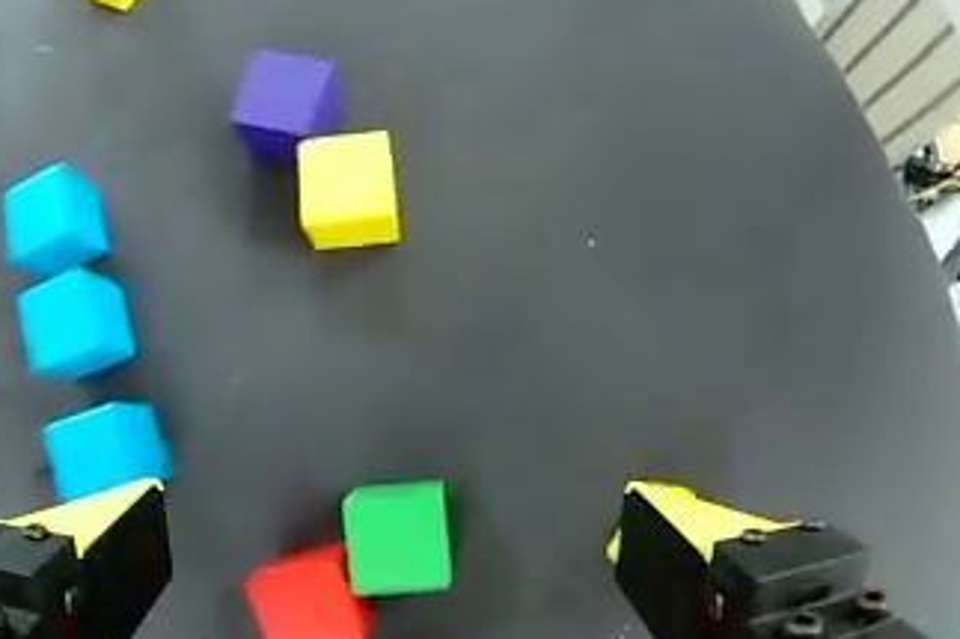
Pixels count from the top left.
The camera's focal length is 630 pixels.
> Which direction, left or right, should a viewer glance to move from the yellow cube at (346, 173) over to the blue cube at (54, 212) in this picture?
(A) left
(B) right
(A)
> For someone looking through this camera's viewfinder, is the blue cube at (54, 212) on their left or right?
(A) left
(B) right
(A)
